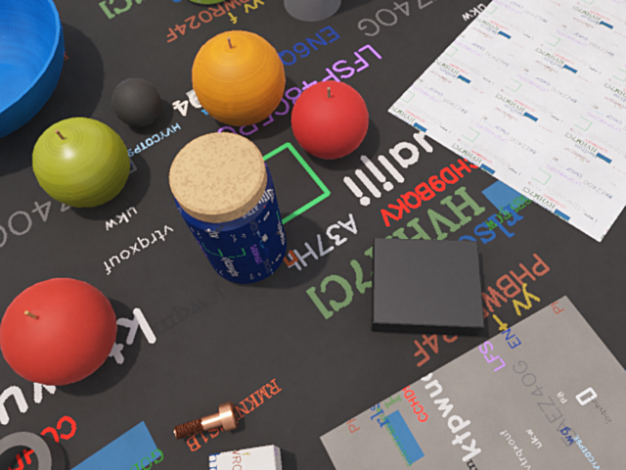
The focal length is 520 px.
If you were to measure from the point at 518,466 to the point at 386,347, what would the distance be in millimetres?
115

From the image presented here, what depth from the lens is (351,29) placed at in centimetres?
52.8

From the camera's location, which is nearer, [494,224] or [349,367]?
[349,367]

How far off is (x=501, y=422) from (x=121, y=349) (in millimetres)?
276

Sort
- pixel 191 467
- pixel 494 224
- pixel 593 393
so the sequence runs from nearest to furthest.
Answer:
1. pixel 593 393
2. pixel 191 467
3. pixel 494 224

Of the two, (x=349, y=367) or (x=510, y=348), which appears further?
(x=349, y=367)

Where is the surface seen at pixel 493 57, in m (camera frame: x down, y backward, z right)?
(-0.171, -0.504, 0.173)

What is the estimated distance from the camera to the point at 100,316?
1.184ft

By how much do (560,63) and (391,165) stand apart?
0.199 m

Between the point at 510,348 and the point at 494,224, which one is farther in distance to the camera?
the point at 494,224

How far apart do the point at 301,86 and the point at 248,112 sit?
0.084 m

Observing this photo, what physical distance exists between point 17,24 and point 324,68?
310 millimetres

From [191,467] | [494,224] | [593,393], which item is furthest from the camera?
[494,224]

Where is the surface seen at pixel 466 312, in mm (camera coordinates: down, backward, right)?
(55, -374, 109)

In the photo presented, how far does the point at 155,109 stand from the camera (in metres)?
0.467

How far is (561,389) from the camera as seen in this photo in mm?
341

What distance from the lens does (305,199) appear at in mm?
448

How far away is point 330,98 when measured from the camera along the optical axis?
41.7 centimetres

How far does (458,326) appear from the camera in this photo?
37.1 cm

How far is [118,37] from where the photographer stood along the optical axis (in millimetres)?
540

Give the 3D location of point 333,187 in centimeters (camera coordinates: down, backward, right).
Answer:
(-4.1, -45.2, 1.7)

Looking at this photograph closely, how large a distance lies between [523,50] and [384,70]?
136 millimetres

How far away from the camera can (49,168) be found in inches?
15.80
